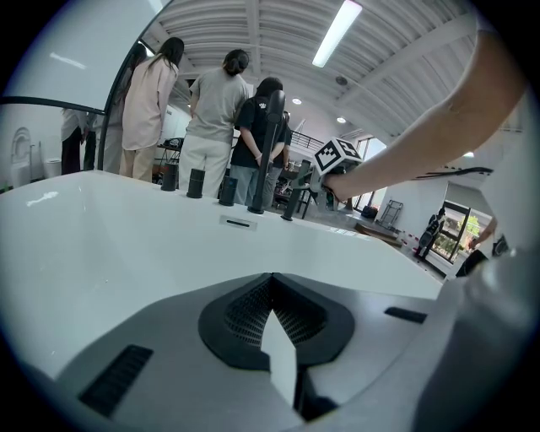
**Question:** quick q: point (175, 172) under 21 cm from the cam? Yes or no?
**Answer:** No

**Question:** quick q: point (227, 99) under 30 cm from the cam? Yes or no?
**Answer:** No

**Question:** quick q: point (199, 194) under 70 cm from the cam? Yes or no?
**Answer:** Yes

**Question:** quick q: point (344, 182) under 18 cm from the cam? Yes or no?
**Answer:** No

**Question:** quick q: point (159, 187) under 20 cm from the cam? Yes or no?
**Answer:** No

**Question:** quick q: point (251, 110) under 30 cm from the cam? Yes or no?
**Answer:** No

